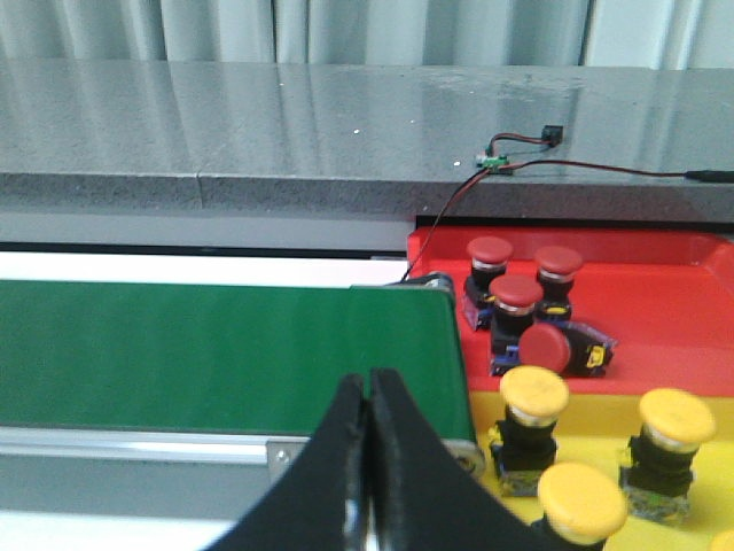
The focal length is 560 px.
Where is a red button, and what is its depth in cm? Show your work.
Position in the image: (544, 344)
Opposite edges: (519, 339), (570, 352)
Apparent span = sqrt((570 - 519)^2 + (352 - 339)^2) = 53 px
Actual span: about 3.5 cm
Depth = focal length * actual span / apparent span = 560 * 3.5 / 53 = 37.0 cm
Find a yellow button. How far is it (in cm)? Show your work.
Position in the image: (585, 505)
Opposite edges: (547, 518), (615, 483)
Apparent span = sqrt((615 - 547)^2 + (518 - 483)^2) = 76 px
Actual span: about 3.6 cm
Depth = focal length * actual span / apparent span = 560 * 3.6 / 76 = 26.5 cm
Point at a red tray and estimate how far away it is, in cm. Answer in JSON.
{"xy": [656, 289], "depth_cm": 55.5}
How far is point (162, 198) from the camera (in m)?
0.58
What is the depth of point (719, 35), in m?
1.06
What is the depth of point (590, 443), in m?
0.38
